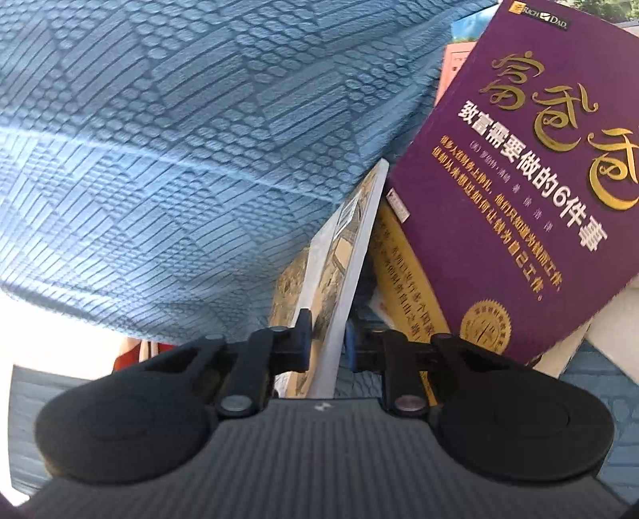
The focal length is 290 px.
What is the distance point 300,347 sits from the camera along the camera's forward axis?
0.304ft

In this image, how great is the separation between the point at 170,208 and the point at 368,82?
221mm

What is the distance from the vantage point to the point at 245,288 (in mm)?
385

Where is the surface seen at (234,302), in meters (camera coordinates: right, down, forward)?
(-0.125, 0.078, 0.398)

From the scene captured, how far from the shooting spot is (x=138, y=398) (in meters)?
0.05

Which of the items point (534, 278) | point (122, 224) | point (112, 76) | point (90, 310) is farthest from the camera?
point (90, 310)

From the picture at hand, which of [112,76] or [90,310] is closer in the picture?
[112,76]

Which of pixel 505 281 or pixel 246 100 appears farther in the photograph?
pixel 246 100

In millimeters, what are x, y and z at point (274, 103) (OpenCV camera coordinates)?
(-35, -106, 196)

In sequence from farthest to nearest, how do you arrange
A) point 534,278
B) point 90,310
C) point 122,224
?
point 90,310 > point 122,224 > point 534,278

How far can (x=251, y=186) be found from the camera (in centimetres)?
26.6

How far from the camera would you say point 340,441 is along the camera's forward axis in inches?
1.77

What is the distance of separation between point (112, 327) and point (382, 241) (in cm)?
44.5

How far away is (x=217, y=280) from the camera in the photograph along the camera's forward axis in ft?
1.19

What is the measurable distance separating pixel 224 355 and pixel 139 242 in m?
0.28

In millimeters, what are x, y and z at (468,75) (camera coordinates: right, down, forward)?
(82, -97, 130)

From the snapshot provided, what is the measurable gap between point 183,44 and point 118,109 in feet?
0.22

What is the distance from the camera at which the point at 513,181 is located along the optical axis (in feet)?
0.35

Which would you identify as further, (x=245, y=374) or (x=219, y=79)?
(x=219, y=79)

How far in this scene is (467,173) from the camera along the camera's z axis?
13.1cm

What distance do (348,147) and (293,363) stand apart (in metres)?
0.19

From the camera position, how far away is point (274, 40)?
6.54 inches

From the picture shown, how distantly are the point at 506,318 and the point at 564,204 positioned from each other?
5.4 cm
